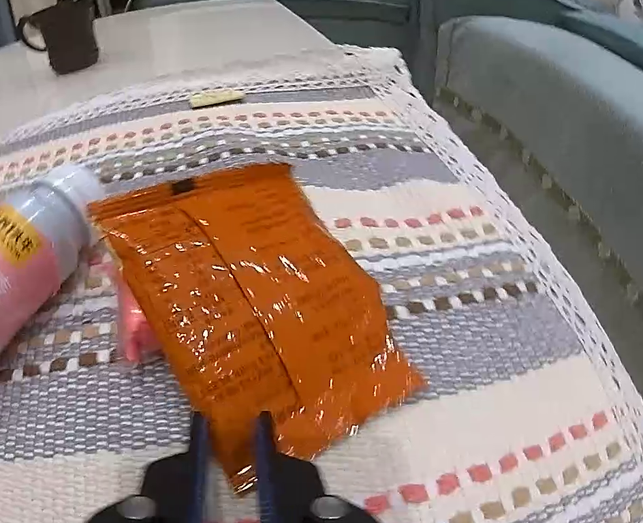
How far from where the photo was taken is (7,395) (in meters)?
0.120

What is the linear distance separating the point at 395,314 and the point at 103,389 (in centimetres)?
11.4

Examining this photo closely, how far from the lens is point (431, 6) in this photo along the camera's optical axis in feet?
2.926

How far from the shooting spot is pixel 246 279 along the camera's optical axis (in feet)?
0.436

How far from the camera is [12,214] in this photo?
0.429 feet

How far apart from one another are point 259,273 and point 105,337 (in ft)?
0.221

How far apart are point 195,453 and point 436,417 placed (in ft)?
0.275

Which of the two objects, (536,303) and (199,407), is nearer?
(199,407)

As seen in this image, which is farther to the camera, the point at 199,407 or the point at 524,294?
the point at 524,294

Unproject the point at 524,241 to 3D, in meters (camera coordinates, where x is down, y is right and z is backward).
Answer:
(-0.015, 0.112, -0.211)

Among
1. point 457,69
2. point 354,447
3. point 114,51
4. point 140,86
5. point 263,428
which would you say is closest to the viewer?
point 263,428

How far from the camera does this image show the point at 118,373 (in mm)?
134

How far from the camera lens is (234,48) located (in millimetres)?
446

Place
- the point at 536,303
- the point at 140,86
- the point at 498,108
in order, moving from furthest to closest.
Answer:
the point at 498,108, the point at 140,86, the point at 536,303

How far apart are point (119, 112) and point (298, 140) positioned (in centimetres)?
14.6

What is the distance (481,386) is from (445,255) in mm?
68

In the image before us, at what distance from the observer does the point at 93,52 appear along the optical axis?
42.6 centimetres

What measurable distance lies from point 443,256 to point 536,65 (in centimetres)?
67.1

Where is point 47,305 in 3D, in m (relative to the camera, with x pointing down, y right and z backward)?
(0.016, -0.117, -0.153)

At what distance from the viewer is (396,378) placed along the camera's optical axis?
5.46 inches

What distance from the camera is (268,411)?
116mm

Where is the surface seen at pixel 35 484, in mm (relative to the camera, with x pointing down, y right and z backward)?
(71, -91, -99)

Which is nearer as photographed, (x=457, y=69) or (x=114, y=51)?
(x=114, y=51)
